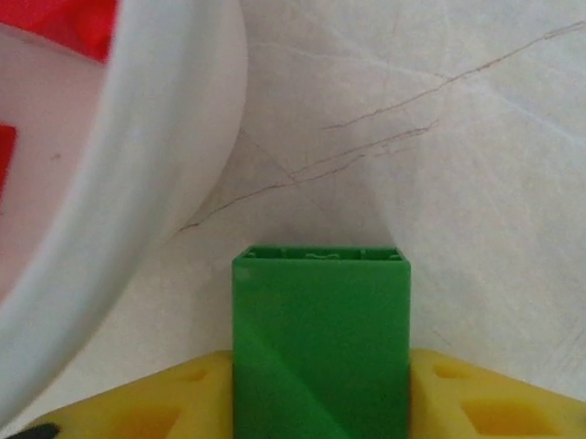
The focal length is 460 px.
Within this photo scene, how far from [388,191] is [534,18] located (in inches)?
1.75

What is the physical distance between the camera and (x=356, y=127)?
0.092 m

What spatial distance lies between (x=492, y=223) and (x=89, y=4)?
3.15 inches

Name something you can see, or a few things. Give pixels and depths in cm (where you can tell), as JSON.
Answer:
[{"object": "green brick", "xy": [321, 352], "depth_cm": 8.1}, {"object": "white bin", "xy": [166, 153]}]

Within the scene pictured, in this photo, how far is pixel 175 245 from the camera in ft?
0.325

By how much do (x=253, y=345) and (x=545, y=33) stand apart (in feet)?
0.267

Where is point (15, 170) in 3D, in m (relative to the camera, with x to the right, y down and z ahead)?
(-0.058, -0.010, 0.099)

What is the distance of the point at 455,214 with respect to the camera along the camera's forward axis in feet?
0.301

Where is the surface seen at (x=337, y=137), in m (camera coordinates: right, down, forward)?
(0.009, -0.017, 0.093)

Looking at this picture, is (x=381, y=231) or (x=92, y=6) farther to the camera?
(x=381, y=231)

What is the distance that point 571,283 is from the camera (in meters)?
0.091

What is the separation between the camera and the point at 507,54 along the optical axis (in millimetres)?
87

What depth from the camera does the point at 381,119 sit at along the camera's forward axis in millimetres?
92

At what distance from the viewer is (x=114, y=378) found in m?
0.104

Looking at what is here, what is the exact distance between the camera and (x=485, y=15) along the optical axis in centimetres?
8.7

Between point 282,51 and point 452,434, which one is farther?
point 282,51

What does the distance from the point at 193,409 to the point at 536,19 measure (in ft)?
0.305
